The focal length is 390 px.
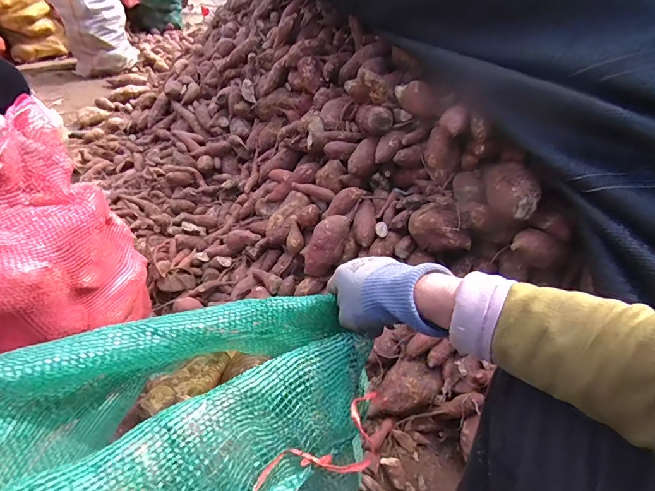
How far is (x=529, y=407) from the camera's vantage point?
34.0cm

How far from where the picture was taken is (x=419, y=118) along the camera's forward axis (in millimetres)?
833

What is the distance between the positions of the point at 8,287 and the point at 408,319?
493mm

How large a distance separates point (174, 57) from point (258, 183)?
5.550 feet

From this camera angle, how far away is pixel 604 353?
0.919 ft

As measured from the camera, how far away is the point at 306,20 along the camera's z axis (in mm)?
1192

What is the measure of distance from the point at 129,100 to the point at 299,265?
1.413m

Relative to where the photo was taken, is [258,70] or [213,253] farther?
[258,70]

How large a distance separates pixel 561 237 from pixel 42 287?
77.1cm

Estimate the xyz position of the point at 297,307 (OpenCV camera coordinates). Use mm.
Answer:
(-32, 67, 420)

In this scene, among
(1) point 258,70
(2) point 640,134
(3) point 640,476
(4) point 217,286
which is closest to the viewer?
(3) point 640,476

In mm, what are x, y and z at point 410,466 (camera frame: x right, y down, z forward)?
(143, 379, 662)

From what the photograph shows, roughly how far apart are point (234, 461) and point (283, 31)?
3.898 feet

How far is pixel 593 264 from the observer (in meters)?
0.545

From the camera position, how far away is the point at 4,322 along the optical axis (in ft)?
1.639

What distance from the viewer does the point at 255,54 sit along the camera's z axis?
1248mm

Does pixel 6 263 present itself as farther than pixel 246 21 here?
No

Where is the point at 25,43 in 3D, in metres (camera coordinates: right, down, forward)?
(-1.598, -1.071, 2.041)

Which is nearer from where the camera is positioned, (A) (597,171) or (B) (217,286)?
(A) (597,171)

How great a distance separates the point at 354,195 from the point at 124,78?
1.710 m

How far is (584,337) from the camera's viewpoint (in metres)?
0.289

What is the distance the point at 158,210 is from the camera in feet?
3.390

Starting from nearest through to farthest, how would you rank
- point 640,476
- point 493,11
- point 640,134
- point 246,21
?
1. point 640,476
2. point 640,134
3. point 493,11
4. point 246,21
